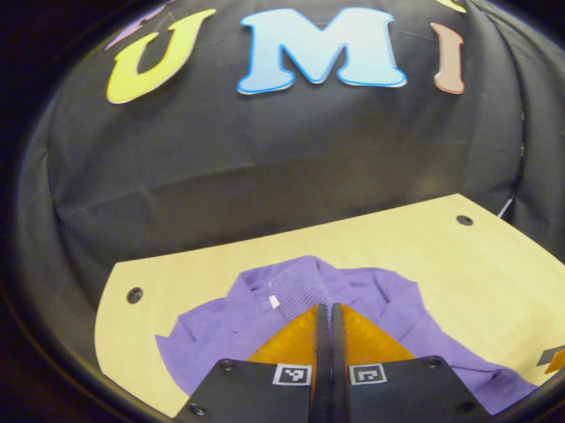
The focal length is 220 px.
The spot at (211, 157) is at a depth of 0.46 m.
Looking at the spot at (342, 112) and the spot at (301, 243), the one further back is the spot at (301, 243).
The range from the camera to the spot at (290, 192) is 0.52 m.
As the crow flies, the spot at (211, 157) to the spot at (290, 192) is 0.21 m.
A string stretched from the spot at (253, 221) to the spot at (245, 354) would measure 0.38 m.
For the spot at (336, 192) versus the spot at (245, 354), closer to the camera is the spot at (245, 354).
In camera coordinates, the spot at (253, 221) has a depth of 0.55 m.
The distance from the spot at (301, 243) to the spot at (342, 112) is 0.36 m.
